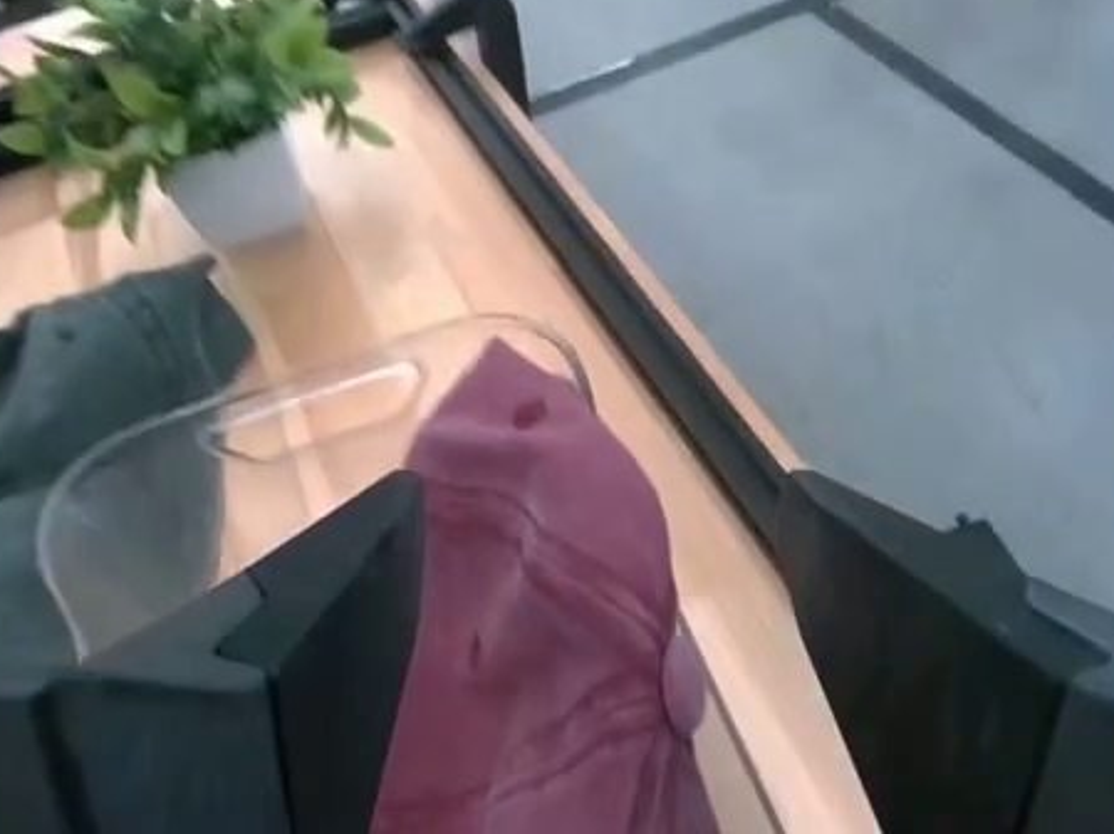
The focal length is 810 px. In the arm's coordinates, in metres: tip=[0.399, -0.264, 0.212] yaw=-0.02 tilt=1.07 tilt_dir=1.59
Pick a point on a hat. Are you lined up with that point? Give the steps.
Hat: at (531, 563)
Where the gripper would land if lowered vertically: (594, 685)
Error right in the picture ≈ -0.012 m
Error up in the picture ≈ 0.025 m
Picture right, in the arm's axes = (cos(yaw), sin(yaw)) = (cos(-0.02), sin(-0.02)) = (1.000, -0.020)
Picture up, in the arm's axes = (-sin(yaw), cos(yaw)) = (0.020, 1.000)
Move = error right * picture right + error up * picture up = -0.012 * (1.000, -0.020) + 0.025 * (0.020, 1.000) = (-0.011, 0.025) m
Target = tip + move = (0.399, -0.264) + (-0.011, 0.025) = (0.388, -0.239) m
Length of the move = sqrt((-0.011)^2 + 0.025^2) = 0.027 m
Lined up (within 0.02 m)? 0.027 >= 0.02, so no
